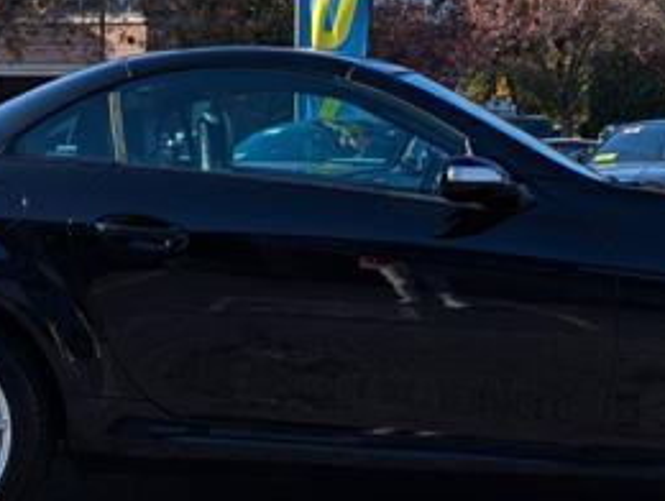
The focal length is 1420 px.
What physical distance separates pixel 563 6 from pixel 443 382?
39511 mm

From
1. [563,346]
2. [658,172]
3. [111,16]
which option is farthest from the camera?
[111,16]

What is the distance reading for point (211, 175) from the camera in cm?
444

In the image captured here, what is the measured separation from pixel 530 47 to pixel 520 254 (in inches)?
1585

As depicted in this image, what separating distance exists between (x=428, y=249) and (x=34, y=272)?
120cm

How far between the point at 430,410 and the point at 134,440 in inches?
35.9

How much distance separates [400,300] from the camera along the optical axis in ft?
14.0

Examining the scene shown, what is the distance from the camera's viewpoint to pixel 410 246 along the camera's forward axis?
4289 millimetres

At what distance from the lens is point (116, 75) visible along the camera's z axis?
4617 millimetres

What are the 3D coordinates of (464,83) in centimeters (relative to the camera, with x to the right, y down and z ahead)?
(398, -506, 4251)

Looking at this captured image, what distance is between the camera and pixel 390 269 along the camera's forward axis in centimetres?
429

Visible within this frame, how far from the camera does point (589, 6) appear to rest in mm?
42987

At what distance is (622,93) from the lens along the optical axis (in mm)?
48780

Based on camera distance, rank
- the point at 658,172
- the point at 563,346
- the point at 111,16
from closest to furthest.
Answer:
the point at 563,346 < the point at 658,172 < the point at 111,16

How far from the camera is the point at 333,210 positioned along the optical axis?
434cm

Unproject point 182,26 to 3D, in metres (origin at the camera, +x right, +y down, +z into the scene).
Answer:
(-3.87, -5.80, 36.64)

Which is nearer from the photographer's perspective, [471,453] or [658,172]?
[471,453]

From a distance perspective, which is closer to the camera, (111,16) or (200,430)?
(200,430)

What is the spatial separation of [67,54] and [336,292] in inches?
1840

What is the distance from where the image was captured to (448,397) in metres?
4.31

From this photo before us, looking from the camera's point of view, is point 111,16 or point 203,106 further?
point 111,16

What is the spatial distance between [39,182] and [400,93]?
117 centimetres

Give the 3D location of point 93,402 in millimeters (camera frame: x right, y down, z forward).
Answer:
(-725, 459, 4418)
